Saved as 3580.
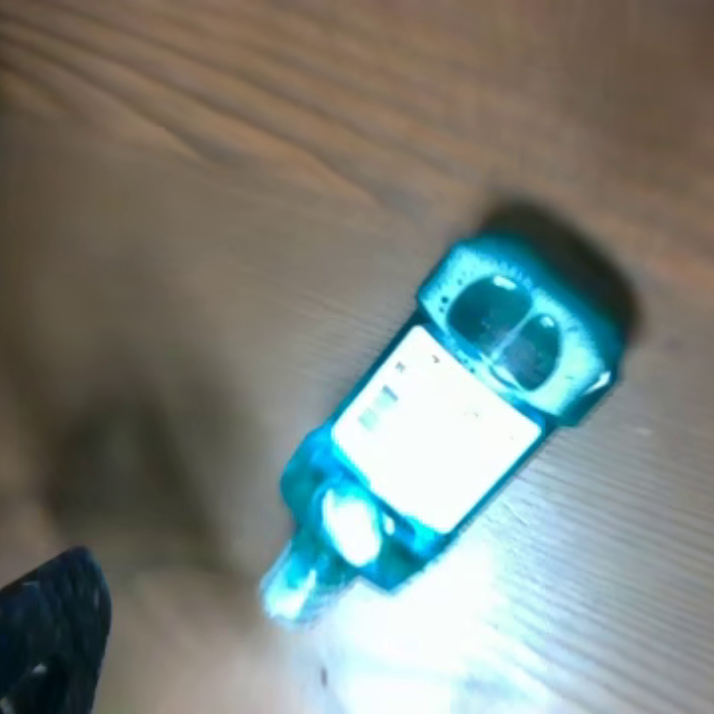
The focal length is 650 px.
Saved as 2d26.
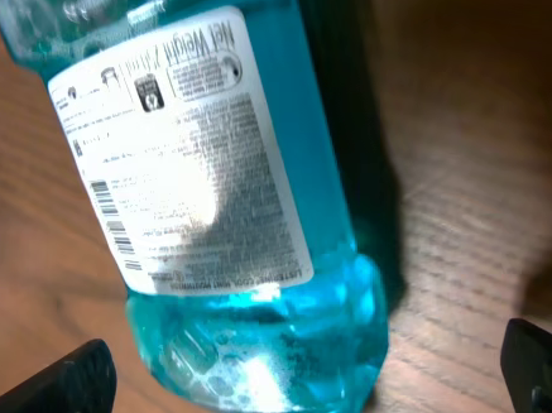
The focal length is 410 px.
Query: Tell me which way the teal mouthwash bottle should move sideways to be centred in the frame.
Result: Right
